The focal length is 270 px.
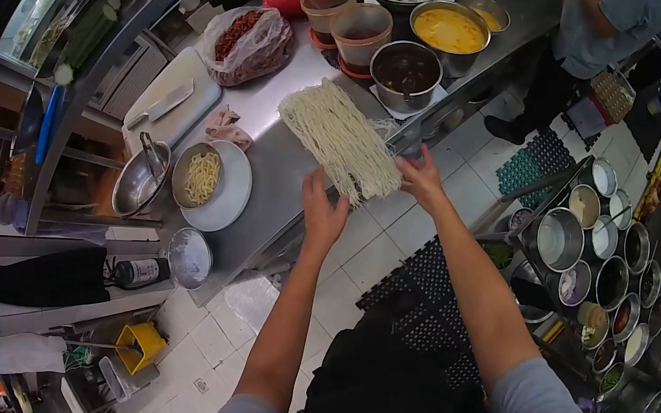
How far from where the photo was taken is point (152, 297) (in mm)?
1514

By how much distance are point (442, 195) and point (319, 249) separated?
0.256m

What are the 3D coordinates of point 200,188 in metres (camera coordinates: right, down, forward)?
(-0.327, -0.051, 0.628)

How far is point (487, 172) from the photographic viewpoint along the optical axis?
51.06 inches

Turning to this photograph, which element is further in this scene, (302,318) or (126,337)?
(126,337)

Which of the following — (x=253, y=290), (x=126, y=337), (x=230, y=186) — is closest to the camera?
(x=230, y=186)

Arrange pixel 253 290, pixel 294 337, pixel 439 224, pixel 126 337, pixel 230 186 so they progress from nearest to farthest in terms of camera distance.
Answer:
pixel 294 337 < pixel 439 224 < pixel 230 186 < pixel 253 290 < pixel 126 337

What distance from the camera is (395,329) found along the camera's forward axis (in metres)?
1.271

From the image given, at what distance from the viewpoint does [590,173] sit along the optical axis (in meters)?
0.514

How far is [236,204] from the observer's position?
2.001 ft

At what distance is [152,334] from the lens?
1495 millimetres

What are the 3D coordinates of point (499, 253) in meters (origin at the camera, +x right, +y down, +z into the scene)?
(0.763, 0.205, 1.050)

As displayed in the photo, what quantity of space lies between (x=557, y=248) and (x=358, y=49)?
0.710 m

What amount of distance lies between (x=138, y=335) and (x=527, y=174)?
2687mm

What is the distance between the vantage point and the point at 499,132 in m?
1.297

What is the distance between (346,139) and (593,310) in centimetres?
73.9

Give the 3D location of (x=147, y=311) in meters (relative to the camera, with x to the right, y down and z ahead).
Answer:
(-1.365, 0.711, 1.544)

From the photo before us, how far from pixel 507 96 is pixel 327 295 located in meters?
1.587

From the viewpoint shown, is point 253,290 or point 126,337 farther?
point 126,337

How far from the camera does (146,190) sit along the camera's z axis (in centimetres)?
70.7

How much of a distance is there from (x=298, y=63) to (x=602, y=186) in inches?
37.13

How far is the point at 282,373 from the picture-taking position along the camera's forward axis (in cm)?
35.8

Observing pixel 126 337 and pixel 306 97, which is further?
pixel 126 337
